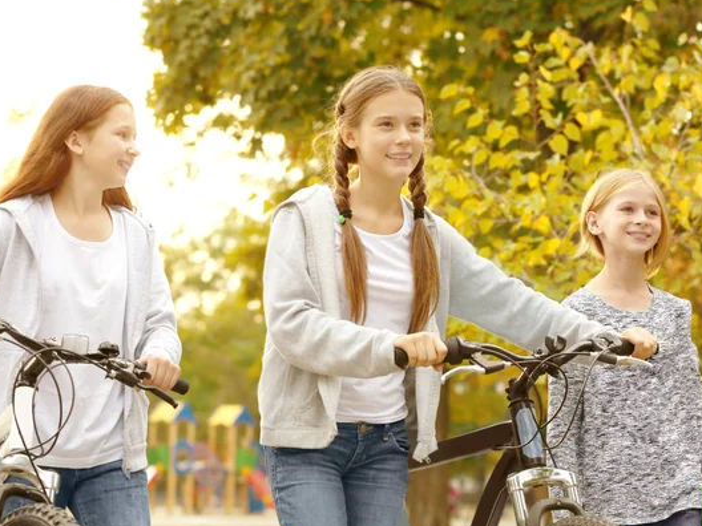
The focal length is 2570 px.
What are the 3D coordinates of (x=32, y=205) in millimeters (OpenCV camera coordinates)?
(-970, -176, 7812)

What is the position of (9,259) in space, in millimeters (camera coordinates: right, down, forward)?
(-1002, -10, 7540)

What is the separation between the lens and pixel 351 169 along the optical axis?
827 centimetres

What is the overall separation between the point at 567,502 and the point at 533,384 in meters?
0.57

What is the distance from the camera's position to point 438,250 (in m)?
7.72

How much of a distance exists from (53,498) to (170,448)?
51.4 metres

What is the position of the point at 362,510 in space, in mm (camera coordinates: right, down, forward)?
(33, 716, 7408)

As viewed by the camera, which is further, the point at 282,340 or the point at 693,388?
the point at 693,388

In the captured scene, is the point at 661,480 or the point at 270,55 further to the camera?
the point at 270,55

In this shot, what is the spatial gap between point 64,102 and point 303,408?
1.50m

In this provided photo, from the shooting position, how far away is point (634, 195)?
30.3ft

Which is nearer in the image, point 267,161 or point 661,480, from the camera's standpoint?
point 661,480

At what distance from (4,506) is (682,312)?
3.30 metres

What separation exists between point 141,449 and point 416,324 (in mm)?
923

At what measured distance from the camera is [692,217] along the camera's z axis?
14393 millimetres

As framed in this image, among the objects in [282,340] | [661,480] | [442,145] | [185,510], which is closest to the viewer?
[282,340]

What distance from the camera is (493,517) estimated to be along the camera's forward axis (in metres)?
8.30

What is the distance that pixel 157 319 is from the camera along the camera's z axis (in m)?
7.95

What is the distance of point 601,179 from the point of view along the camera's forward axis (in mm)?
9562

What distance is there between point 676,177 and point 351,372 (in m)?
7.63

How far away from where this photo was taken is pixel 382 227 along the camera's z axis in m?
7.61

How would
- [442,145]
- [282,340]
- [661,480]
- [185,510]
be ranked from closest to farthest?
[282,340], [661,480], [442,145], [185,510]

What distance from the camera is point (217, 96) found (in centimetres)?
2496
